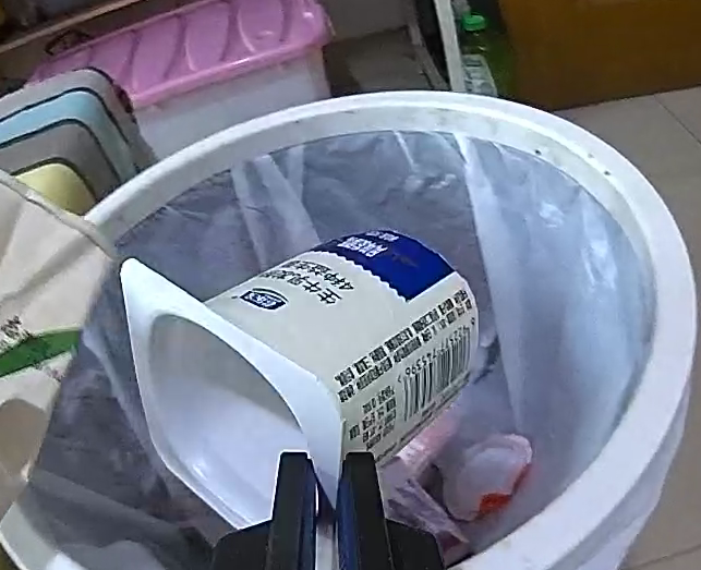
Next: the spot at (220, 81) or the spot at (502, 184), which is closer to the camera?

the spot at (502, 184)

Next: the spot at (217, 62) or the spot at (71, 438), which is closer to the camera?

the spot at (71, 438)

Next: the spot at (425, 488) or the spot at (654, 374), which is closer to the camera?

the spot at (654, 374)

